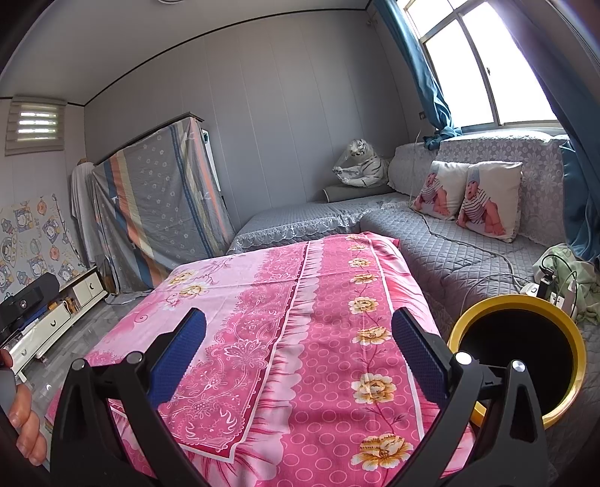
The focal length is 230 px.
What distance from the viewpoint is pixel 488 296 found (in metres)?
0.447

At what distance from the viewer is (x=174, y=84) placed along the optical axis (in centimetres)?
203.6

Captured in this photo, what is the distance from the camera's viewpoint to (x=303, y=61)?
2063mm

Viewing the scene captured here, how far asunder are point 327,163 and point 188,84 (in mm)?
2000

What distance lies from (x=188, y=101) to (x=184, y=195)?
1270 mm

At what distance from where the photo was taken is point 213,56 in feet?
6.459

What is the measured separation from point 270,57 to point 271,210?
1866 mm

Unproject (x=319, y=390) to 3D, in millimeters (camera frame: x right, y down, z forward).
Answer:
(22, 171, 228)

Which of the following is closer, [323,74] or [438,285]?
[438,285]

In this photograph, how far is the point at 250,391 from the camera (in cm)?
24.7

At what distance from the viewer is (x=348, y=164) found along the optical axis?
2.213m

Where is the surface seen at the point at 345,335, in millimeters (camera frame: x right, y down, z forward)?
(65, 132, 308)

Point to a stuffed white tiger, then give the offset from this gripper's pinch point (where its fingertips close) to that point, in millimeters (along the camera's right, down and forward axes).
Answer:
(362, 165), offset (638, -841, 2089)

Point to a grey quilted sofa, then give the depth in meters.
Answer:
(450,232), 0.920 meters

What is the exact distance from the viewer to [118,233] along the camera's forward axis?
6.679 feet

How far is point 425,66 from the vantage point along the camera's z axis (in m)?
1.369

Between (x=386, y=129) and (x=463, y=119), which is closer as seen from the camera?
(x=463, y=119)

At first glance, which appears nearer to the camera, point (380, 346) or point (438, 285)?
point (380, 346)

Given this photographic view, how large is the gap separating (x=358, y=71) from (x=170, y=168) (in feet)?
7.759
